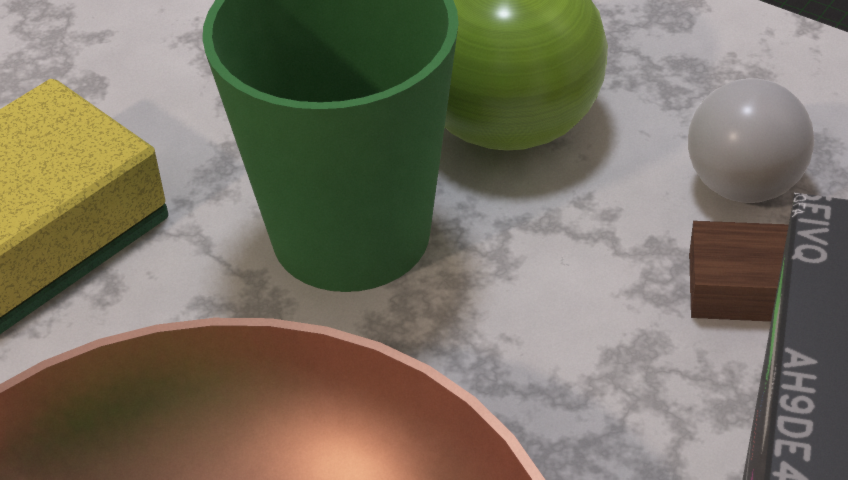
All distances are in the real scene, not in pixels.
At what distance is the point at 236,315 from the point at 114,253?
5.3cm

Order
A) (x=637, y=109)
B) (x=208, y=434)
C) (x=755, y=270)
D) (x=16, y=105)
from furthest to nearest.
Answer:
(x=637, y=109)
(x=16, y=105)
(x=755, y=270)
(x=208, y=434)

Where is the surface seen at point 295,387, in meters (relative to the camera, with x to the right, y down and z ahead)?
(-0.038, 0.044, 0.472)

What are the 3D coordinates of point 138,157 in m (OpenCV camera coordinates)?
(-0.096, -0.028, 0.539)

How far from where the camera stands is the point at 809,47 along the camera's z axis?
618mm

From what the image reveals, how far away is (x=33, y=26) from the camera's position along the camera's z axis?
645 millimetres

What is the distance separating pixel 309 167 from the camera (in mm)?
486

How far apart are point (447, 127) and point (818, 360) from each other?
328mm

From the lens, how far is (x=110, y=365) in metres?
0.468

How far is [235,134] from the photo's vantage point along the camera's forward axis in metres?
0.502

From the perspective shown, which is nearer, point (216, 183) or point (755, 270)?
point (755, 270)

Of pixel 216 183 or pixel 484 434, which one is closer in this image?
pixel 484 434

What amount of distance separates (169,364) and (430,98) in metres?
0.111

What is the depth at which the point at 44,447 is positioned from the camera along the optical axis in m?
0.463

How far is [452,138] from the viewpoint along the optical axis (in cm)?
59.0

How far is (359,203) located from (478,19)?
0.277ft

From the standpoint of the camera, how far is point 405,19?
0.522 m

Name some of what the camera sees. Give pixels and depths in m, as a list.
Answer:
- cup (339,155): 0.481 m
